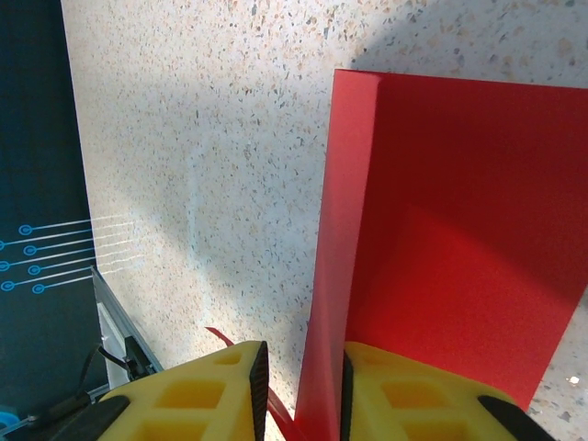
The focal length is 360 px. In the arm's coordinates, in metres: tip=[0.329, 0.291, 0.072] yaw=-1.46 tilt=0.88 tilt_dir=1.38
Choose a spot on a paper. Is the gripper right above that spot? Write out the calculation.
Paper: at (441, 231)
Going straight down, the gripper lands at: (400, 305)
Offset right in the picture ≈ 0.011 m
Offset up in the picture ≈ 0.027 m
Picture right, in the arm's axes = (cos(yaw), sin(yaw)) = (cos(-1.46), sin(-1.46)) = (0.111, -0.994)
Picture up, in the arm's axes = (-sin(yaw), cos(yaw)) = (0.994, 0.111)
Move = offset right * picture right + offset up * picture up = 0.011 * (0.111, -0.994) + 0.027 * (0.994, 0.111) = (0.028, -0.008) m
Goal = tip + move = (0.329, 0.291) + (0.028, -0.008) = (0.357, 0.283) m
Length of the move = sqrt(0.028^2 + (-0.008)^2) = 0.029 m
Lined up (within 0.02 m)? 0.029 >= 0.02, so no
